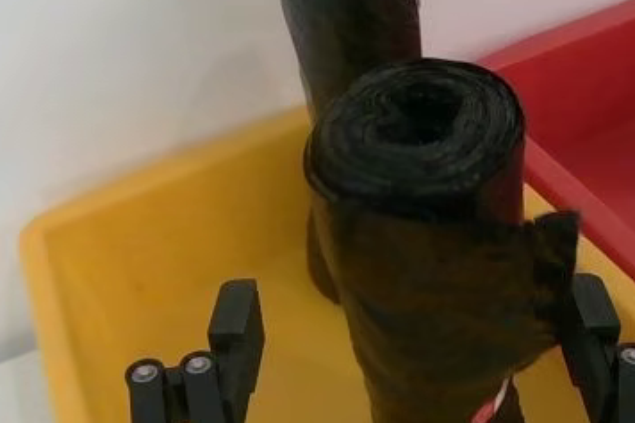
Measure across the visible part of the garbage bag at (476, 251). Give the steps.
Real size ≈ 5.3 cm
Edge pixels: (340, 292), (576, 222)
Apparent size = √((576 - 340)² + (292 - 222)²) = 246 px
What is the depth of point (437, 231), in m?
0.132
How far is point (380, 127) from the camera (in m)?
0.141
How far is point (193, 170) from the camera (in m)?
0.294
